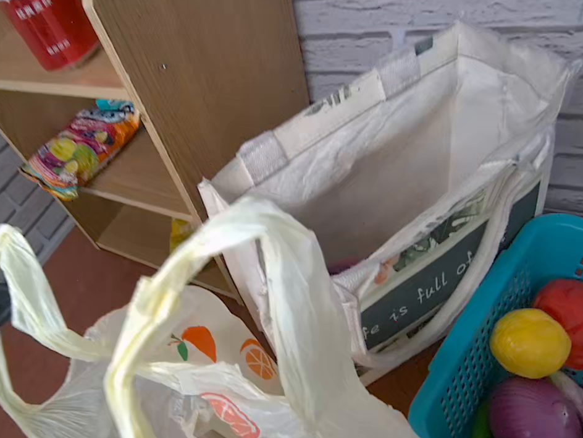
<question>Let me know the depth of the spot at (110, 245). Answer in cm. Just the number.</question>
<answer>67.8</answer>
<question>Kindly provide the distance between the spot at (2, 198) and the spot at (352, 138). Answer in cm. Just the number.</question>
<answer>64.9</answer>
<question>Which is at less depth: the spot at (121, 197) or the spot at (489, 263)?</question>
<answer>spot at (489, 263)</answer>
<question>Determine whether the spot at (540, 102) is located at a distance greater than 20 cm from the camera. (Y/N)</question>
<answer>Y</answer>
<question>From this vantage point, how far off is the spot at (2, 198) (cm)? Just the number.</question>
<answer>70.3</answer>
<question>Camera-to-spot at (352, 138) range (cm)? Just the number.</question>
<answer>42.0</answer>
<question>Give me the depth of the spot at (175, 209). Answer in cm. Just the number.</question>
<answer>46.5</answer>
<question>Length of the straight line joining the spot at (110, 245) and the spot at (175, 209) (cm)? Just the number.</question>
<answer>28.2</answer>
